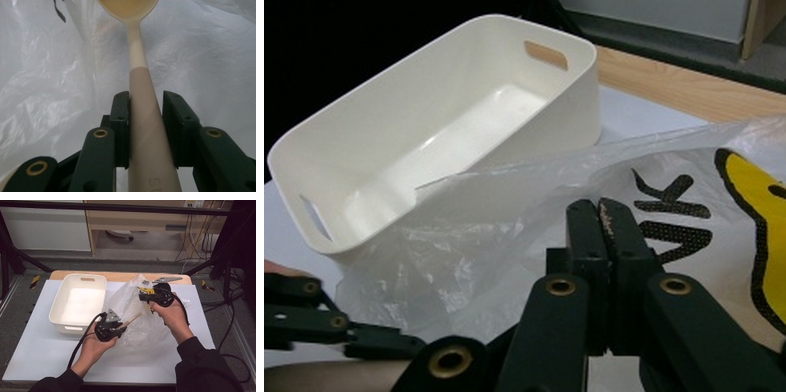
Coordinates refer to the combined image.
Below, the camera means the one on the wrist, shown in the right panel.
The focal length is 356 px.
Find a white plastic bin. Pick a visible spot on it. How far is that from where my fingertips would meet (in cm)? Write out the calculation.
Where the fingertips would meet: pixel (588, 216), depth ≈ 11.2 cm
White plastic bin: pixel (444, 123), depth ≈ 43.8 cm
Forward = object depth − fingertip depth = 43.8 − 11.2 = 32.6 cm
Right of the fingertips ≈ -15.2 cm
Down from the fingertips ≈ -9.6 cm
Straight-line distance = √(forward² + right² + down²) = √(32.6² + (-15.2)² + (-9.6)²) = 37.2 cm
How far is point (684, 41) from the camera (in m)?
1.458
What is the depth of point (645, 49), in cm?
152.8
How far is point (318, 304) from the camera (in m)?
0.173
